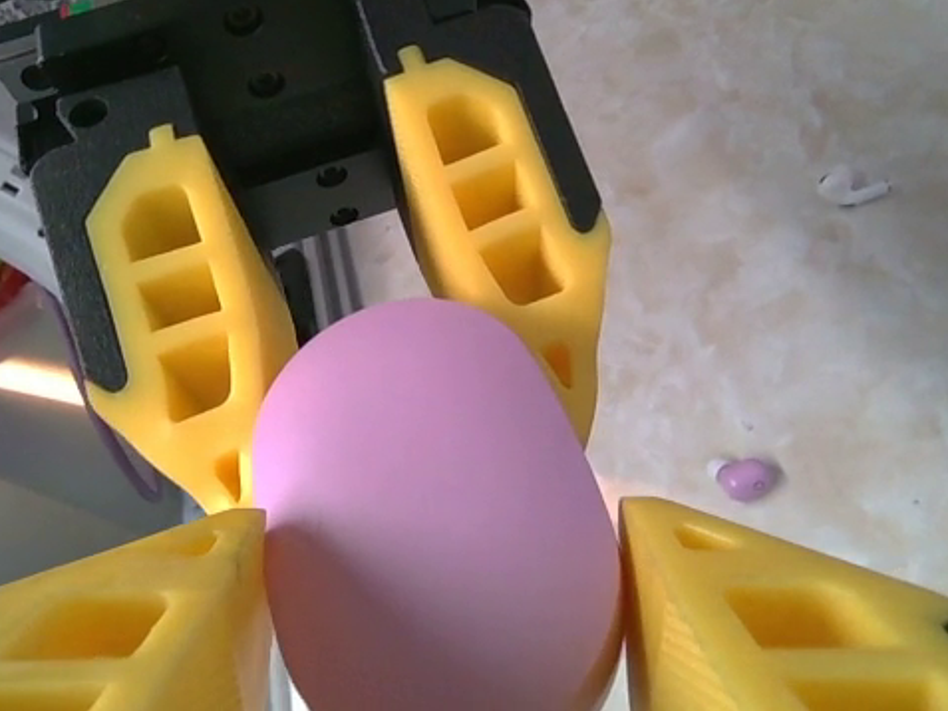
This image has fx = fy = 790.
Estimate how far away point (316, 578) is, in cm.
8.4
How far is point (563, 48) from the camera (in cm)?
58.8
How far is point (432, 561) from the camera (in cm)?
8.3
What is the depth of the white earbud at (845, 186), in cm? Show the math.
Actual span ≈ 2.9 cm
Opposite edges: (821, 177), (877, 199)
Span in the image = √((877 − 821)² + (199 − 177)²) = 60 px
Distance = focal length × actual span ÷ span in the image = 790 × 2.9 ÷ 60 = 38.2 cm
